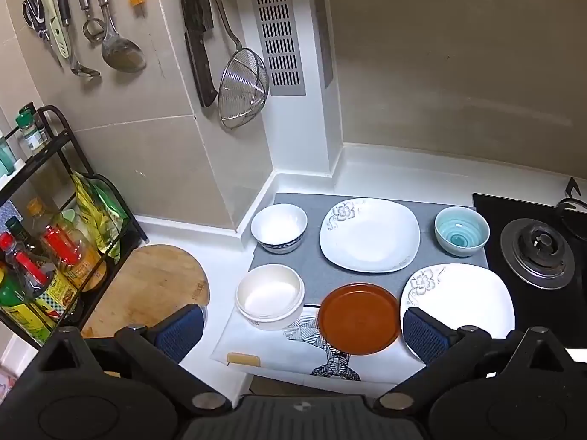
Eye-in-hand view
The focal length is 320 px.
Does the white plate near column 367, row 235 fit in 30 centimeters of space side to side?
Yes.
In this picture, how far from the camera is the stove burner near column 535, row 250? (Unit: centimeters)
55.1 centimeters.
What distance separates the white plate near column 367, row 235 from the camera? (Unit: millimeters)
682 millimeters.
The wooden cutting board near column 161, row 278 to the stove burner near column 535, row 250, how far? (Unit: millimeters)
828 millimeters.
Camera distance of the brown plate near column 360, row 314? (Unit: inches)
21.9 inches.
